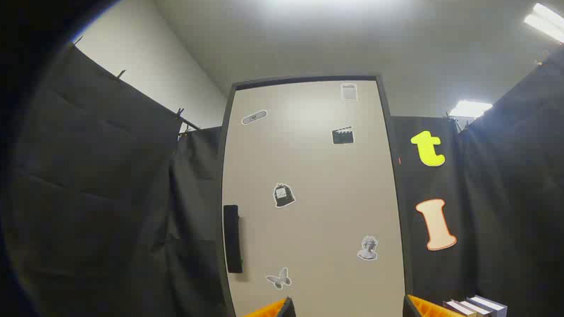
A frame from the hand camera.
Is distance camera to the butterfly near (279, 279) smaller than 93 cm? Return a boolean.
True

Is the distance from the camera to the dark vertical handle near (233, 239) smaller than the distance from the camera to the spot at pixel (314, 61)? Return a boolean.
True

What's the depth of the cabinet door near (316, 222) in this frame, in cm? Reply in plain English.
Measured from the camera, the cabinet door near (316, 222) is 40.6 cm away.

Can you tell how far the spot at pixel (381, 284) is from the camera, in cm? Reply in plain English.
From where the picture was taken, the spot at pixel (381, 284) is about 33.1 cm away.

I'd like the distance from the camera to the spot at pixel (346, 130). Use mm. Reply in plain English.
The z-distance from the camera to the spot at pixel (346, 130) is 470 mm.

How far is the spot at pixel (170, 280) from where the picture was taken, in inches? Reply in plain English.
The estimated depth of the spot at pixel (170, 280) from the camera is 40.3 in.

